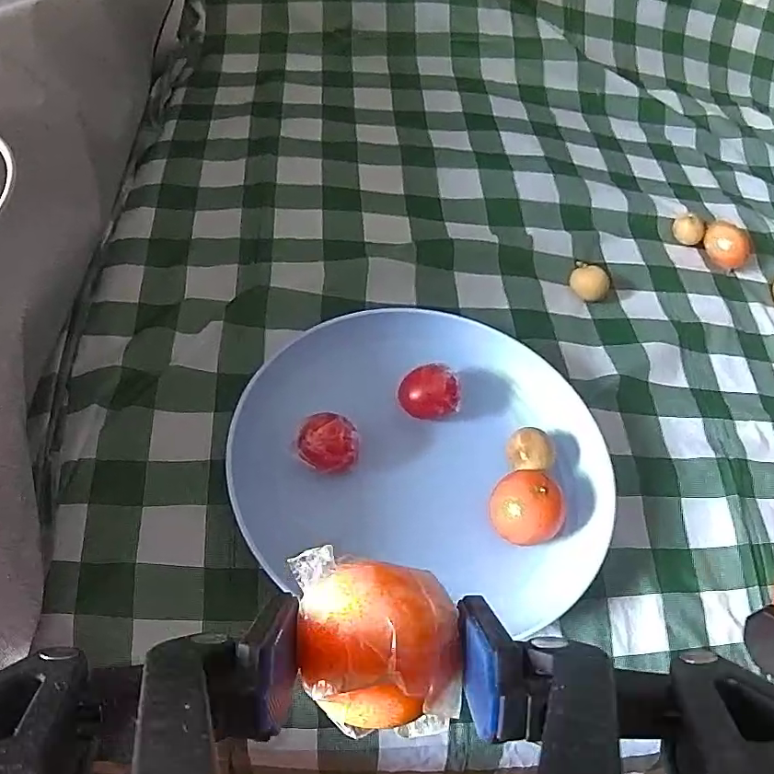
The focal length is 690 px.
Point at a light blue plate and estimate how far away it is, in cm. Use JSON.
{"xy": [413, 501], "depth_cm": 34.5}
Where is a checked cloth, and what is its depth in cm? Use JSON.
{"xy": [470, 65], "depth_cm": 57.1}
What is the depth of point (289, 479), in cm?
33.4
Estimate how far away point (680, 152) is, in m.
0.564
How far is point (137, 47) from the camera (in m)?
0.410
